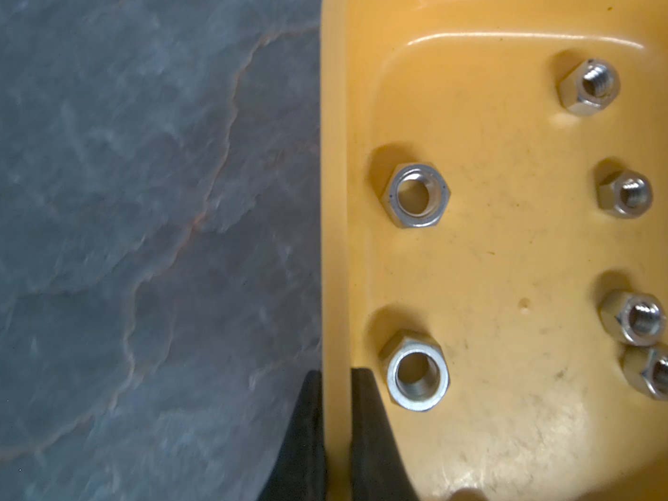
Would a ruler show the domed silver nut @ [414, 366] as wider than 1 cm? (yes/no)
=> Yes.
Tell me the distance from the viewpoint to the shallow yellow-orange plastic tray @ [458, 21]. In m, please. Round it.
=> Close to 0.13 m.
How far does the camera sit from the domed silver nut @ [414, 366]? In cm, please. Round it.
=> Depth: 12 cm.
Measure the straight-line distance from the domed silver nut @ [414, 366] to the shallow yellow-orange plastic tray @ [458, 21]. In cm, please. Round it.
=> About 13 cm, straight-line.
